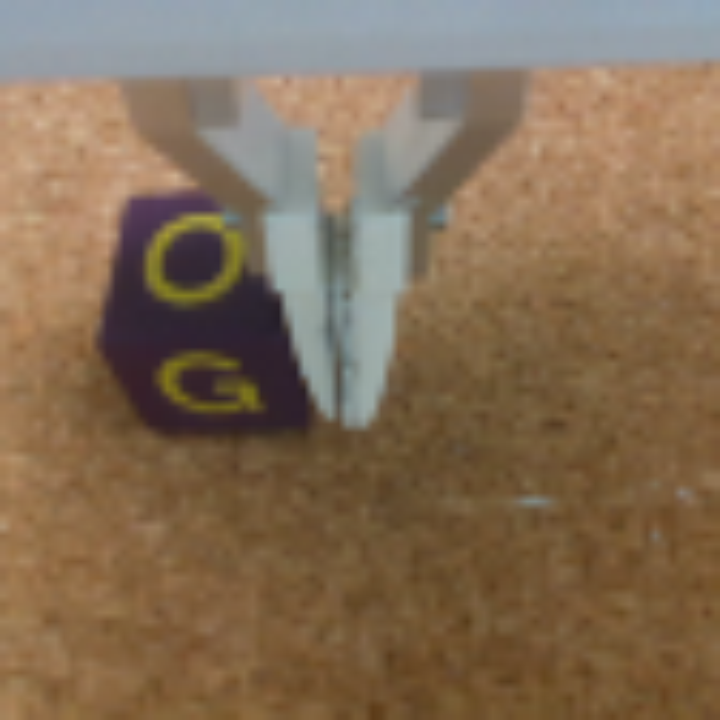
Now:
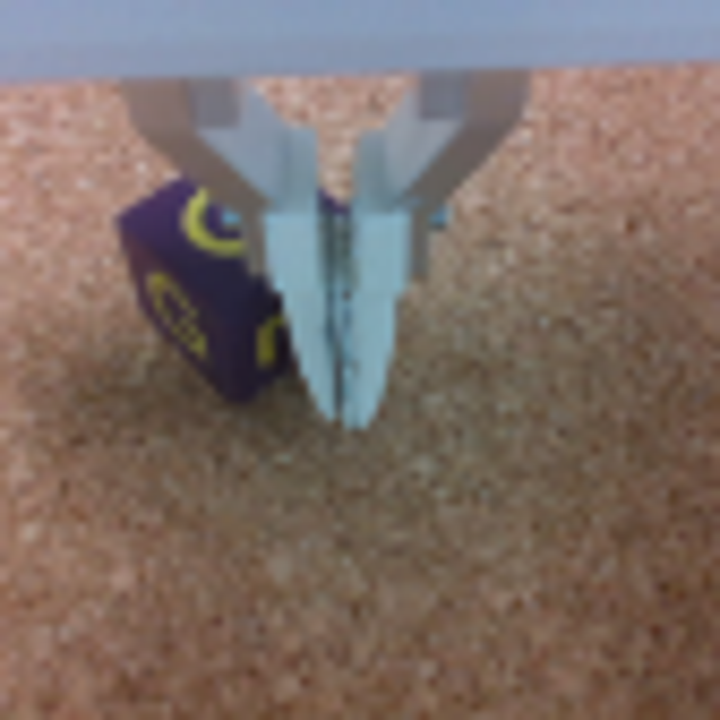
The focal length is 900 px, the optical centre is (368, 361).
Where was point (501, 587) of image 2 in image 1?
[214, 660]
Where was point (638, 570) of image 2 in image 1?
[365, 638]
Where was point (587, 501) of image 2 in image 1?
[322, 563]
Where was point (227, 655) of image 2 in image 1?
out of view
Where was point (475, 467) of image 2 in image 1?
[208, 527]
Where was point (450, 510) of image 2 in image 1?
[173, 575]
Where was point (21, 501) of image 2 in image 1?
out of view
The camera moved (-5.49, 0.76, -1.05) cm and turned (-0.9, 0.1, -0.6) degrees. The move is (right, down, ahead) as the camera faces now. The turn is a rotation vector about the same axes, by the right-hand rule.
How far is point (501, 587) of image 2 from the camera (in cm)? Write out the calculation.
In image 1: (214, 660)
Lens distortion: small
Without the rotation = (214, 660) rotated by (0.9, -0.1, 0.6) degrees = (210, 643)
Disparity in x = 210 − 501 = -291 px
Pixels from centre = 210 − 368 = -158 px
Depth = (focal length × move right − pixels from centre × move ahead) / disparity = (900 × (-5.49) − (-158) × (-1.05)) / (-291) = (-4941 − 165.9) / (-291) = -5106.9 / (-291) = 17.5 cm
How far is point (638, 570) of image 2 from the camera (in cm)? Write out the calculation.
In image 1: (365, 638)
Lens distortion: small
Without the rotation = (365, 638) rotated by (0.9, -0.1, 0.6) degrees = (361, 623)
Disparity in x = 361 − 638 = -277 px
Pixels from centre = 361 − 368 = -7 px
Depth = (focal length × move right − pixels from centre × move ahead) / disparity = (900 × (-5.49) − (-7) × (-1.05)) / (-277) = (-4941 − 7.35) / (-277) = -4948.35 / (-277) = 17.9 cm
